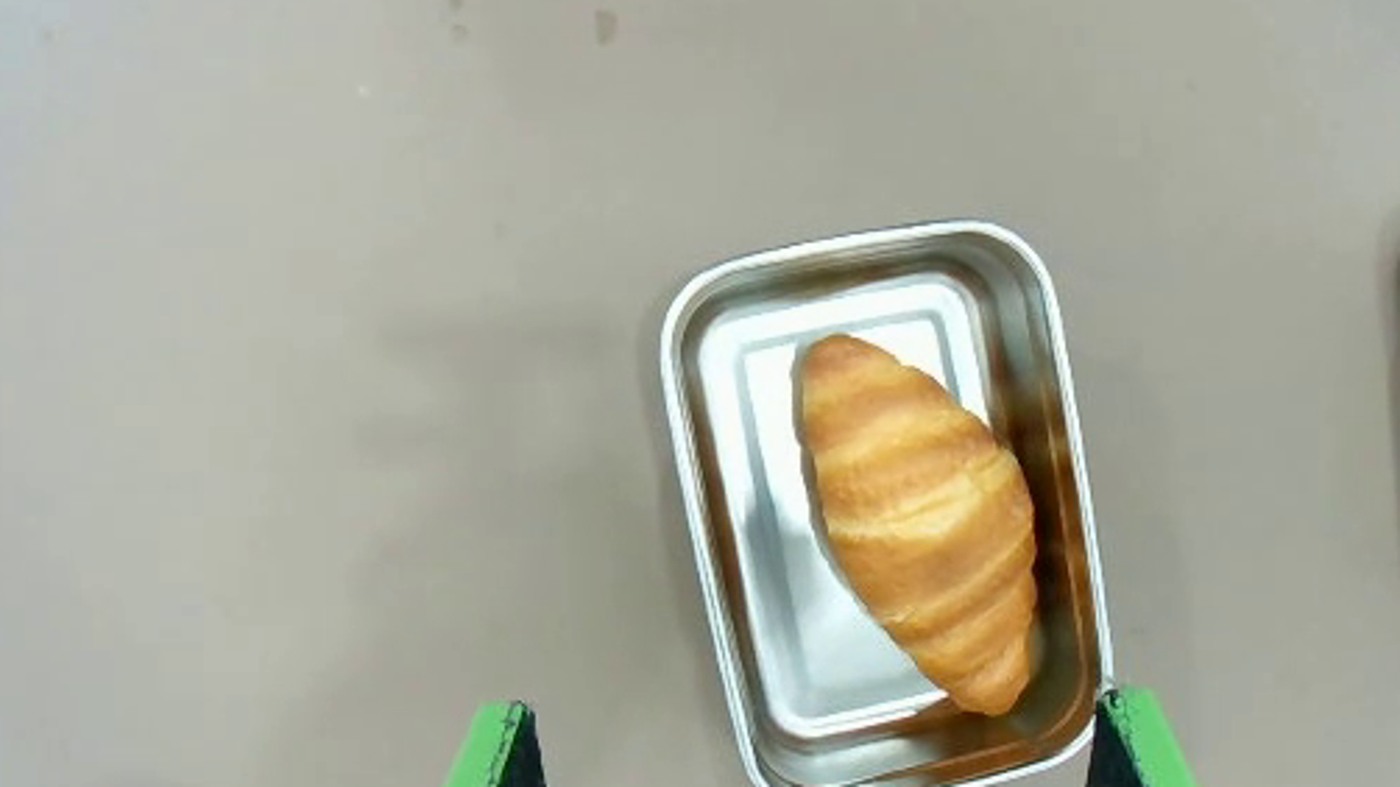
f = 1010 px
**Question:** Would you mind estimating how wide the bread located at <924, 498> is? A rough figure will do. Spell it out.
**Answer:** Seven centimetres.

**Question:** Camera-to-bread located at <924, 498> range? A rough figure will do. Spell it out.
**Answer:** Thirty-two centimetres.

**Question:** how long is the thing, the bread located at <924, 498>
A rough figure will do. Spell it out.
**Answer:** Thirteen centimetres.

